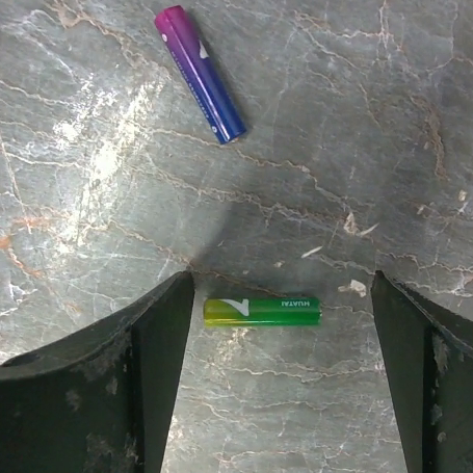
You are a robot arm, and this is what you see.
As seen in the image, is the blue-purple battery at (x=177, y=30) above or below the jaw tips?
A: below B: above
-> B
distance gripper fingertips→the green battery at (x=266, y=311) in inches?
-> 0.5 in
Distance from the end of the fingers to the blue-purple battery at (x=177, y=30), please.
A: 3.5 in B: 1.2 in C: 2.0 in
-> A
